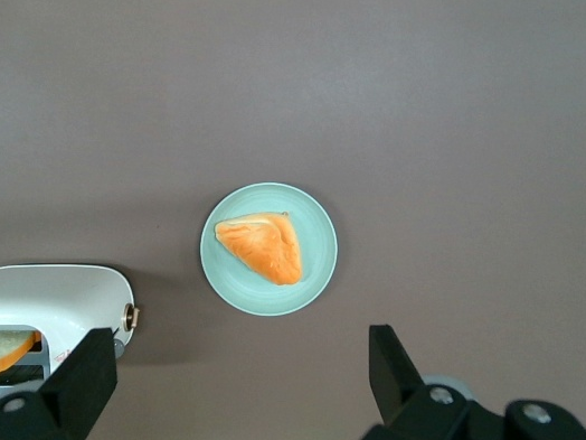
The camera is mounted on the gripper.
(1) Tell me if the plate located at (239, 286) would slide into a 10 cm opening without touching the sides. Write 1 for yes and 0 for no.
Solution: 0
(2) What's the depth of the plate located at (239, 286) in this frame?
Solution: 65.2 cm.
